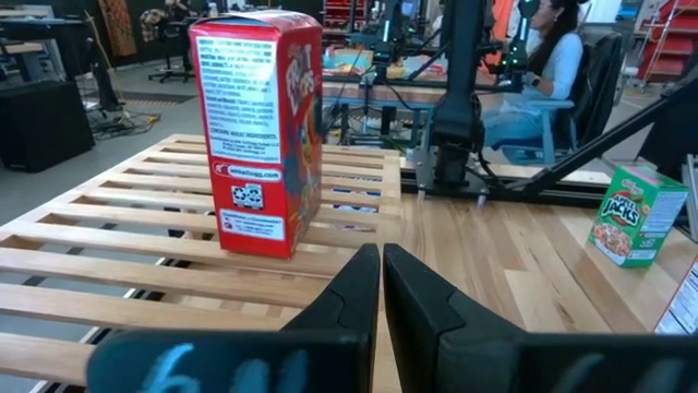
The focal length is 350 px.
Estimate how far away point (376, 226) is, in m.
0.242
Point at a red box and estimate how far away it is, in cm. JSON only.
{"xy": [255, 48], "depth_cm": 14.2}
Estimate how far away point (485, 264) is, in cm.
48.1
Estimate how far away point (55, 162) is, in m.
2.792
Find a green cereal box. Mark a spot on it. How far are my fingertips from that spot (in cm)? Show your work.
Where the fingertips would meet: pixel (384, 261), depth ≈ 11.0 cm
Green cereal box: pixel (646, 197), depth ≈ 44.3 cm
Forward = object depth - fingertip depth = 44.3 - 11.0 = 33.3 cm
Right of the fingertips ≈ 36.4 cm
Down from the fingertips ≈ -2.2 cm
Straight-line distance = sqrt(forward^2 + right^2 + down^2) = sqrt(33.3^2 + 36.4^2 + (-2.2)^2) = 49.4 cm
